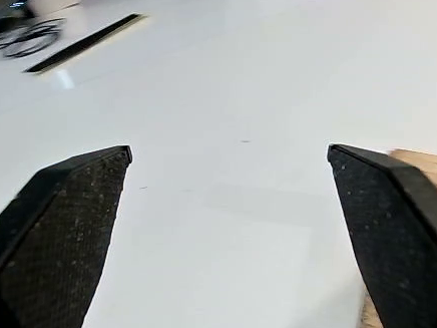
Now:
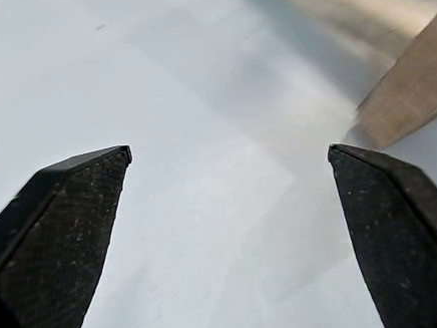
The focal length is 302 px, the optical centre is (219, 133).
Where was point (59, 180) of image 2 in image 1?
on the gripper
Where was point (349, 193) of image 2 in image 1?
on the gripper
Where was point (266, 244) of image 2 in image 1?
out of view
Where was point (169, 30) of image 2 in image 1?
out of view
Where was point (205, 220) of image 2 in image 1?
out of view
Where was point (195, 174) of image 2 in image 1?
out of view
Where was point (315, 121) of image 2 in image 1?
out of view
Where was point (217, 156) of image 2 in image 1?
out of view
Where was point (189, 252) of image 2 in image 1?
out of view
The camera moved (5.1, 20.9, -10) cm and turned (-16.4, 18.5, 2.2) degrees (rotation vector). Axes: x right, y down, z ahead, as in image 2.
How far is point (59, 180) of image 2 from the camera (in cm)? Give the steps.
Same point in image 1: it moves with the camera, so can't triangulate
Depth by eye ≈ 6.7 cm
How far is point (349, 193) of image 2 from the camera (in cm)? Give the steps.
Same point in image 1: it moves with the camera, so can't triangulate
Depth by eye ≈ 8.6 cm
